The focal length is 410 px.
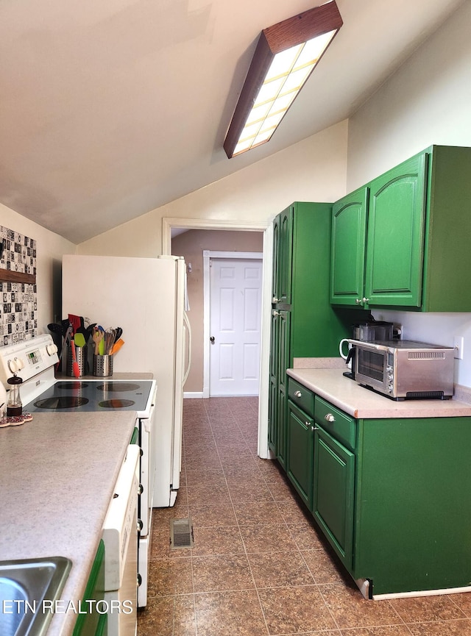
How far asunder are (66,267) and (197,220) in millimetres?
1158

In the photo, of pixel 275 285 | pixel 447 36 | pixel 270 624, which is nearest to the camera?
pixel 270 624

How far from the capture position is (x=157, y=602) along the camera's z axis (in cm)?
184

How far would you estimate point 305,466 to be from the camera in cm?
254

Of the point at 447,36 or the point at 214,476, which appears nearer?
the point at 447,36

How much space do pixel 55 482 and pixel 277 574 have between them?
148 cm

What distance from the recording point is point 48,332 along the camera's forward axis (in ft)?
8.30

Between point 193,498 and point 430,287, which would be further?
point 193,498

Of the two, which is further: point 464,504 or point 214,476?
point 214,476

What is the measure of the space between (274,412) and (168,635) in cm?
188

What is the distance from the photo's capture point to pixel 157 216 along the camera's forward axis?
3.26 metres

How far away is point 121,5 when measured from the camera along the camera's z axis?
92cm

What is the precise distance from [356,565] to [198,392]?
12.5 ft

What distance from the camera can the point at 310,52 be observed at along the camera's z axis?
161 centimetres

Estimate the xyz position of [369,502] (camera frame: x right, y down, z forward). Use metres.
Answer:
(0.62, 0.85, 1.88)

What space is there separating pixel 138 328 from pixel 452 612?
2188mm

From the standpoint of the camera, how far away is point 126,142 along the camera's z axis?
64.5 inches

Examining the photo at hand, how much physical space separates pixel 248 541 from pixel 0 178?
2.20m

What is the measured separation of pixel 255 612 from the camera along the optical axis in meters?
1.81

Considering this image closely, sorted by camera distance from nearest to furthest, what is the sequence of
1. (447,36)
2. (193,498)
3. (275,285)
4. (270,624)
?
1. (270,624)
2. (447,36)
3. (193,498)
4. (275,285)

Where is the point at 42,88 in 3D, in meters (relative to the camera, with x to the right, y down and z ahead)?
(-0.52, -0.62, 1.09)

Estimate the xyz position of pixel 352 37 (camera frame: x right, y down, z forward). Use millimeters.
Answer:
(533, -1282, 1856)

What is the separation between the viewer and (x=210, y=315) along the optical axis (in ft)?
18.0
